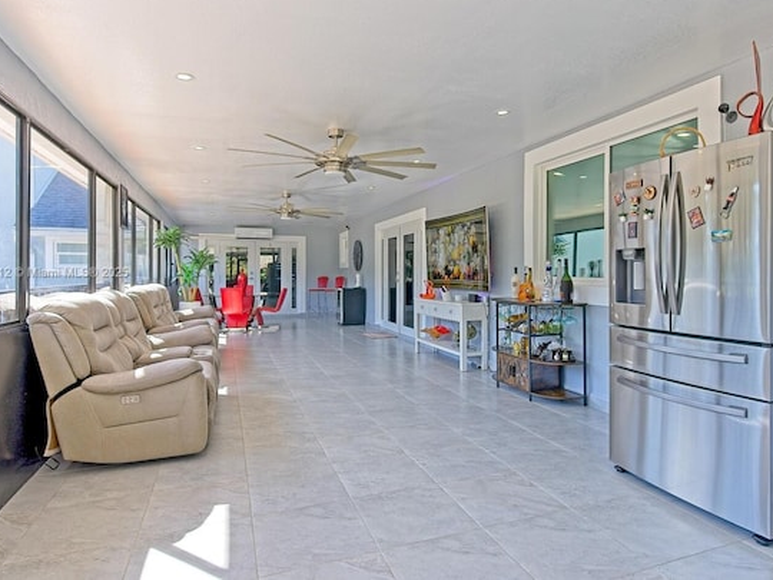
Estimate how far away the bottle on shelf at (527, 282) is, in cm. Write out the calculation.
Edge pixels: (528, 267), (530, 301)
Physical size: about 32.0 cm
Apparent size = sqrt((530 - 528)^2 + (301 - 267)^2) = 34 px
Focal length: about 530 px
Distance = focal length * physical size / apparent size = 530 * 32.0 / 34 = 498.8 cm
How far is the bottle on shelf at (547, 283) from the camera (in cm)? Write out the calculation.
Edge pixels: (548, 261), (547, 301)
Physical size: about 36.6 cm
Apparent size = sqrt((548 - 547)^2 + (301 - 261)^2) = 40 px
Distance = focal length * physical size / apparent size = 530 * 36.6 / 40 = 484.9 cm
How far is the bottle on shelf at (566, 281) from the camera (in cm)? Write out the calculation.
Edge pixels: (566, 259), (566, 304)
Physical size: about 38.7 cm
Apparent size = 304 - 259 = 45 px
Distance = focal length * physical size / apparent size = 530 * 38.7 / 45 = 455.8 cm
